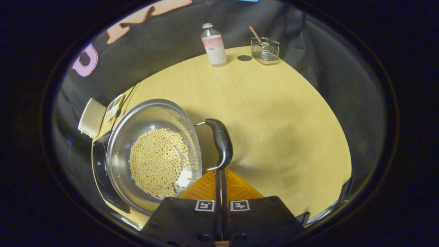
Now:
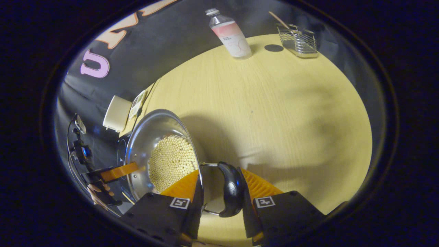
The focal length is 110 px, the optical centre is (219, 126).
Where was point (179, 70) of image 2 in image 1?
[160, 75]
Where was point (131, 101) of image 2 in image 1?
[106, 106]
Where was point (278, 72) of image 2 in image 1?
[247, 75]
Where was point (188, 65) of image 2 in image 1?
[169, 71]
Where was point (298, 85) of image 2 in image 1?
[262, 83]
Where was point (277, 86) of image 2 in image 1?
[247, 84]
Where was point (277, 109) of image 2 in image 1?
[249, 98]
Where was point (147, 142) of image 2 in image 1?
[131, 135]
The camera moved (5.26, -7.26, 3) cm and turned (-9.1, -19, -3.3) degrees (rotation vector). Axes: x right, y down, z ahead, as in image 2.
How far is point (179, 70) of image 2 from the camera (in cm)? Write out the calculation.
In image 1: (160, 75)
Lens distortion: too large to triangulate
Estimated depth ≈ 37.6 cm
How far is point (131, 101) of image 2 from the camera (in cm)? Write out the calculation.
In image 1: (106, 106)
Lens distortion: too large to triangulate
Estimated depth ≈ 57.7 cm
